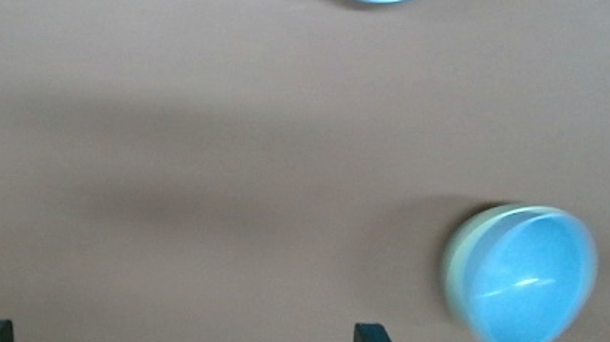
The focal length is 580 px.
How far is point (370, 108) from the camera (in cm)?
53.8
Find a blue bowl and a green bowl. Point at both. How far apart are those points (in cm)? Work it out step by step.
Blue bowl: pixel (527, 279), depth ≈ 56.7 cm
Green bowl: pixel (455, 268), depth ≈ 53.0 cm
Offset in the image plane ≈ 9.1 cm
Depth offset = 56.7 − 53.0 = 3.7 cm
Straight-line distance = √(offset in the image plane² + depth offset²) = √(9.1² + 3.7²) = 9.8 cm
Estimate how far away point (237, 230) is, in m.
0.545
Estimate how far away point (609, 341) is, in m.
0.614
